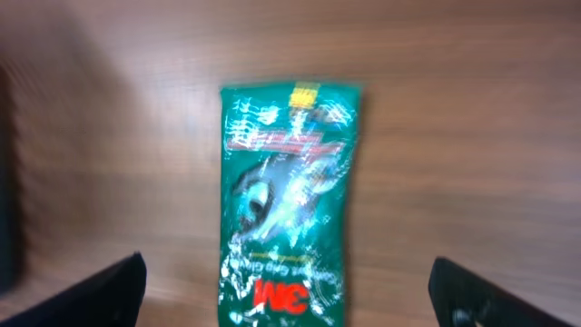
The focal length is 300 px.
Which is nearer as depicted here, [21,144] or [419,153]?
[419,153]

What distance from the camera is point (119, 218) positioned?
14.15 inches

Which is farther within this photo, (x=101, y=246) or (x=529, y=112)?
(x=101, y=246)

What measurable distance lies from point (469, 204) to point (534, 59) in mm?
135

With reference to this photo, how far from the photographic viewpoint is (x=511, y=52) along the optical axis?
0.829 feet

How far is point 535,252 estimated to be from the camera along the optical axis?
0.259 m

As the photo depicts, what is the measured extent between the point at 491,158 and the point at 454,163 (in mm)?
31

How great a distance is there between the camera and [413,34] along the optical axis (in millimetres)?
269

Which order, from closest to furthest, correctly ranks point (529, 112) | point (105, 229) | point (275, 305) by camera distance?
1. point (529, 112)
2. point (275, 305)
3. point (105, 229)

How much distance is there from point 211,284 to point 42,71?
344 mm

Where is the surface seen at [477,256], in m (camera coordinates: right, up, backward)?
(0.176, -0.087, -0.270)

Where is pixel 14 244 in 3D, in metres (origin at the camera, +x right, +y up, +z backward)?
(-0.377, -0.113, -0.402)

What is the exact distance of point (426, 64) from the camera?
0.269 meters

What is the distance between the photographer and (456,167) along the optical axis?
0.269 meters

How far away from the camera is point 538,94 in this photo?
0.250 m

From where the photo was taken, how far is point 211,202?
329mm

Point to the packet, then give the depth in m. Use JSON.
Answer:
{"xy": [290, 200], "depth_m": 0.290}

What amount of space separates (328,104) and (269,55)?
0.283 ft
